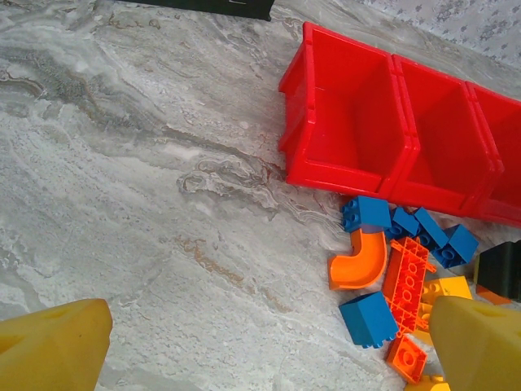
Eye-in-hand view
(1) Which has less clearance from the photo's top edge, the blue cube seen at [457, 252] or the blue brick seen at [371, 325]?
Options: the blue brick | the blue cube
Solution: the blue cube
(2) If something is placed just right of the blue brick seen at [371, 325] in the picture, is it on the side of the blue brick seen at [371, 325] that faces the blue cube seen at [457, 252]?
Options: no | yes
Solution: yes
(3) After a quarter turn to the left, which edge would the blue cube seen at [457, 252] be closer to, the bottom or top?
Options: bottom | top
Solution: top
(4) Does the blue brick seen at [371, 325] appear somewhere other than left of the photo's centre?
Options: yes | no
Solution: yes
